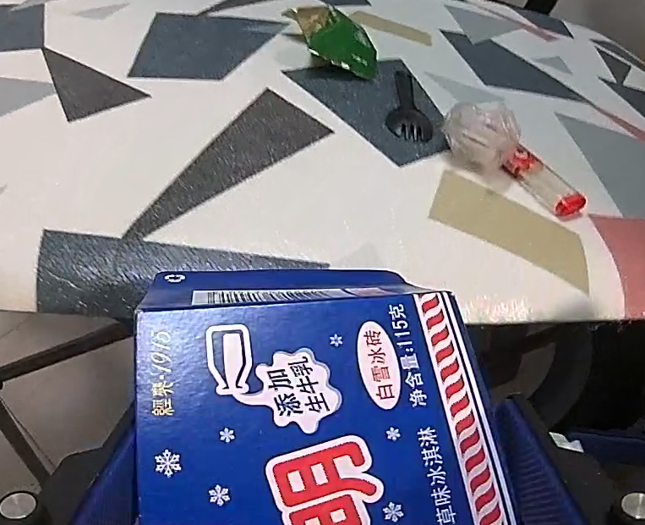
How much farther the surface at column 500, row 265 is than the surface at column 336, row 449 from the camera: 126 mm.
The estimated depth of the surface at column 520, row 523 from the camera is 95 mm.
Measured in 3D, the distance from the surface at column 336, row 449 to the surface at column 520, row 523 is 43 mm.
